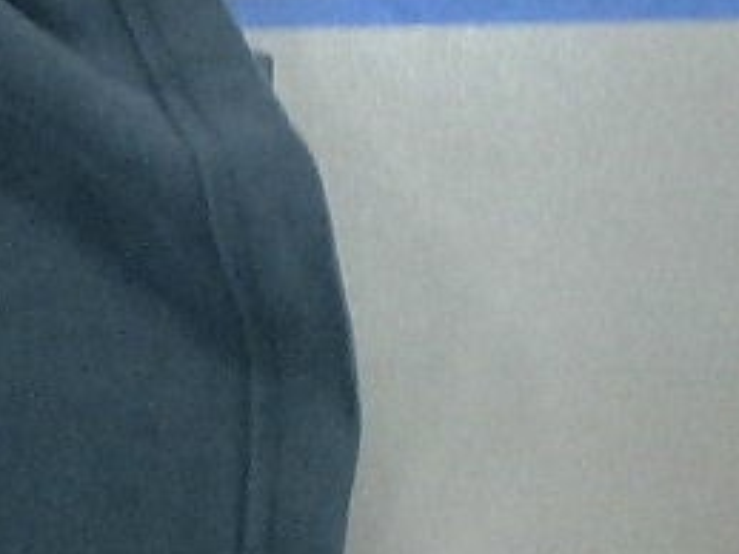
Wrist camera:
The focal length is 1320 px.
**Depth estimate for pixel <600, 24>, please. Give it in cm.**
31.6

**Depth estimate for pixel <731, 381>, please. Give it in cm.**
29.7

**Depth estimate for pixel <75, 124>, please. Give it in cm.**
26.7

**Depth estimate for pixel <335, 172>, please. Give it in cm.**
29.6

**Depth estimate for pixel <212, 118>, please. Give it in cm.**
26.7

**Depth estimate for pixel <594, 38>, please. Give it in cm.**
31.5

